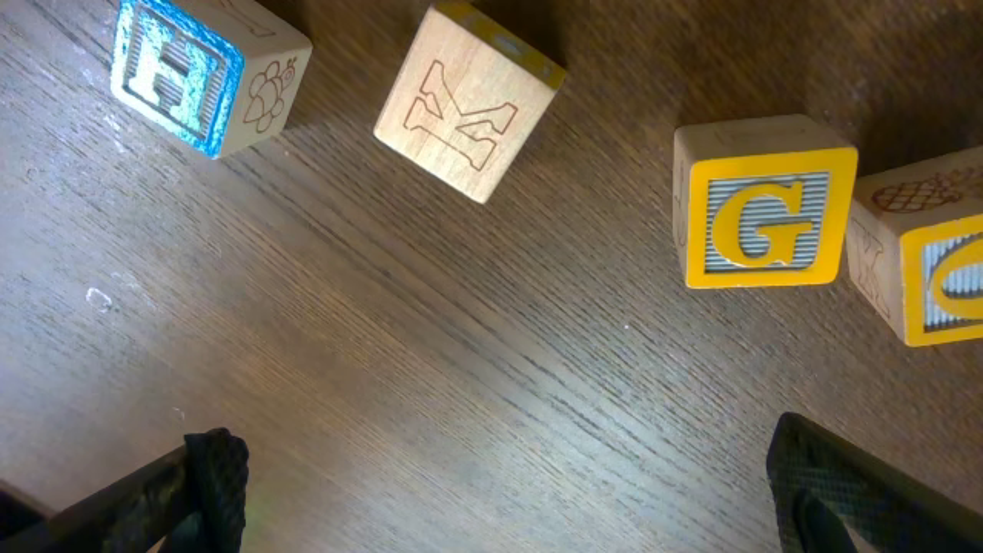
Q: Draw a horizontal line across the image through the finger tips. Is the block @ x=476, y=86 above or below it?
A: Above
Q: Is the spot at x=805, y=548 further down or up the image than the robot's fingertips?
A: Down
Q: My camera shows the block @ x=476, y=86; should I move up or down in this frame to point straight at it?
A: Up
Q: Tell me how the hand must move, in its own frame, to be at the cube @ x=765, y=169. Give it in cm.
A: Right by 5.6 centimetres / up by 4.8 centimetres / forward by 2.9 centimetres
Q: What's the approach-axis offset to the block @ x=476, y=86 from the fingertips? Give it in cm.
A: 4.0 centimetres
